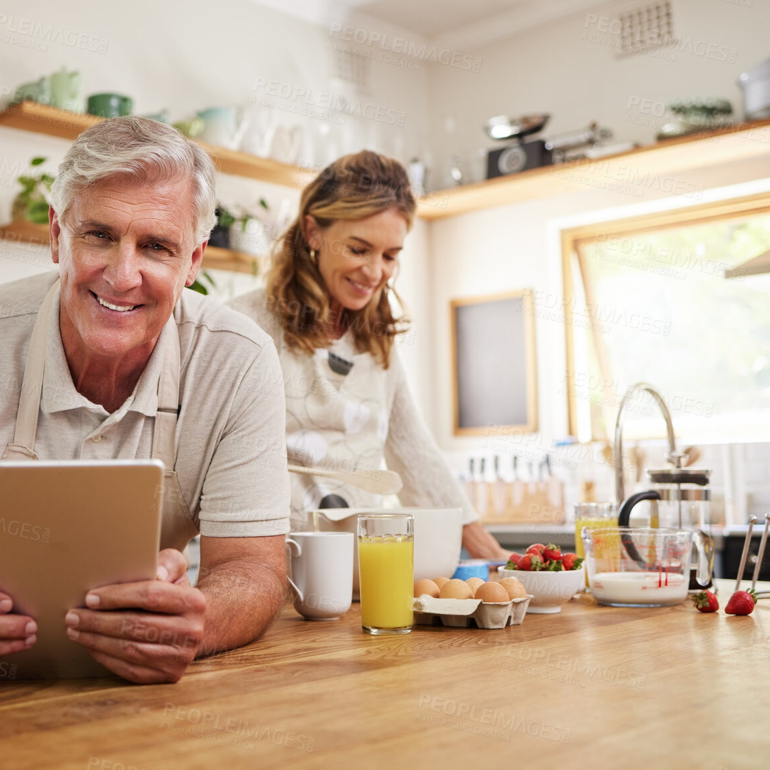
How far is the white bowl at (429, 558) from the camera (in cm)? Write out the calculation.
Endpoints: (307, 527), (462, 527)
Actual span ~ 25.5 cm
Span in the image = 462 - 307 = 155 px
Focal length ~ 1000 px
Depth = focal length * actual span / span in the image = 1000 * 25.5 / 155 = 164.5 cm
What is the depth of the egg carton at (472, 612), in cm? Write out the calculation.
Endpoints: (413, 611), (526, 611)
Actual span ~ 16.0 cm
Span in the image = 526 - 413 = 113 px
Depth = focal length * actual span / span in the image = 1000 * 16.0 / 113 = 141.6 cm
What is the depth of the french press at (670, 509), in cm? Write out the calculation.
Endpoints: (689, 467), (690, 589)
Actual span ~ 22.0 cm
Span in the image = sqrt((690 - 689)**2 + (589 - 467)**2) = 122 px
Depth = focal length * actual span / span in the image = 1000 * 22.0 / 122 = 180.3 cm
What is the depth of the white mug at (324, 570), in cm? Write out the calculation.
Endpoints: (320, 531), (320, 620)
Actual span ~ 13.3 cm
Span in the image = 620 - 531 = 89 px
Depth = focal length * actual span / span in the image = 1000 * 13.3 / 89 = 149.4 cm
